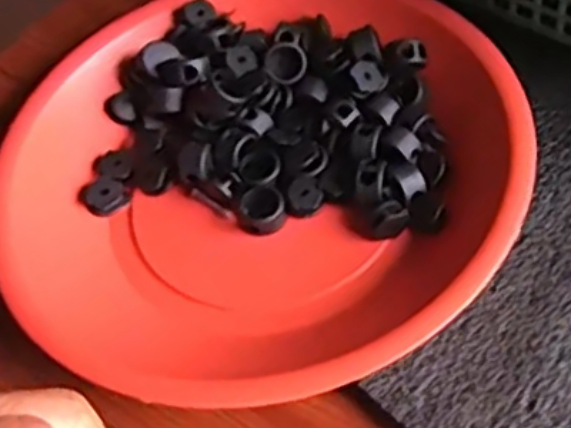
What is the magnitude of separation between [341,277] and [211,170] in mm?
67

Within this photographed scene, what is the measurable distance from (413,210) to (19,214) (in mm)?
143

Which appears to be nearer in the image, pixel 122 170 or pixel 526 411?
pixel 526 411

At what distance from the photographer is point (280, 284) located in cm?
30.5

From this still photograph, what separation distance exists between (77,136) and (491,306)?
0.580 ft

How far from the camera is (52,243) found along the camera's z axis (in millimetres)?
317

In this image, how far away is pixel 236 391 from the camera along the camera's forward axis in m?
0.259

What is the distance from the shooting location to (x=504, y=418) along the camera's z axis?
0.271m

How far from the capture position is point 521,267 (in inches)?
11.80

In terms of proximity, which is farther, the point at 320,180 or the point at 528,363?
the point at 320,180

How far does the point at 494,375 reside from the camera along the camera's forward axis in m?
0.279

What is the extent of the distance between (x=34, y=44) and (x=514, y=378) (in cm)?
26.3

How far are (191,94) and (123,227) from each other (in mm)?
58

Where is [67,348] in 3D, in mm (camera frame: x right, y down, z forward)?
(-71, 44, 283)

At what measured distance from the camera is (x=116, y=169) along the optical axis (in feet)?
1.112

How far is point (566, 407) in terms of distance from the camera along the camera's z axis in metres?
0.271

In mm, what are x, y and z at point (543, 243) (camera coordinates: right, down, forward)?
(96, 11, 304)

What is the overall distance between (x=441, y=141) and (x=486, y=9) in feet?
0.248

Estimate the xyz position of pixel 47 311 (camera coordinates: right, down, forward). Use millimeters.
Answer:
(-80, 33, 293)

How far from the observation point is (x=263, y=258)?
0.313m

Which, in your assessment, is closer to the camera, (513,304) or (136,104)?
(513,304)
